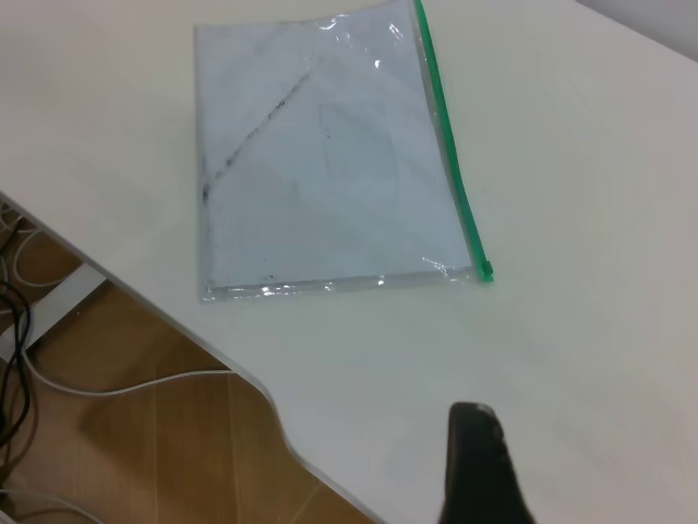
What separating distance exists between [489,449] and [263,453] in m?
1.266

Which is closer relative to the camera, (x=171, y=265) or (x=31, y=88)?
(x=171, y=265)

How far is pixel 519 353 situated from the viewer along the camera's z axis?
517 mm

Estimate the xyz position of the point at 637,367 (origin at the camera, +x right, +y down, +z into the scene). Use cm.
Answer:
(22.8, 7.7, 51.9)

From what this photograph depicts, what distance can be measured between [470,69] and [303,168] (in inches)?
8.61

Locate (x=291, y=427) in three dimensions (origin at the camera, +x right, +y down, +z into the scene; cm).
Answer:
(-3.7, 11.4, 47.3)

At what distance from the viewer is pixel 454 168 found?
1.997 feet

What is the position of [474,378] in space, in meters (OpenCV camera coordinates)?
(0.100, 0.084, 0.503)

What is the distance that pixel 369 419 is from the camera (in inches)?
18.90

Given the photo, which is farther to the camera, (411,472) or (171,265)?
(171,265)

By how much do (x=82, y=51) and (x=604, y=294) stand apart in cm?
53.6

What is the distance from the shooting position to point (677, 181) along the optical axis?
623 millimetres

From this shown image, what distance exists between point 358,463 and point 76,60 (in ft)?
1.539

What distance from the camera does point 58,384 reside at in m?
1.357

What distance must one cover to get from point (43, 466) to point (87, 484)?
0.312 feet

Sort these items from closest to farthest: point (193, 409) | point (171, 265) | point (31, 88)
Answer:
1. point (171, 265)
2. point (31, 88)
3. point (193, 409)

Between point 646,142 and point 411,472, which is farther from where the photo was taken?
point 646,142

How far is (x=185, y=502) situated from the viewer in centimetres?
125.3

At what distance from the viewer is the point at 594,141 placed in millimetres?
643

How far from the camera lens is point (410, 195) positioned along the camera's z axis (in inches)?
23.22

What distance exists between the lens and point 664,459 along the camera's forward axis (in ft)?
1.579

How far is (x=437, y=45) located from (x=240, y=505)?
0.927 metres

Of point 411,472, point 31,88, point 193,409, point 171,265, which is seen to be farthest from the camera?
point 193,409
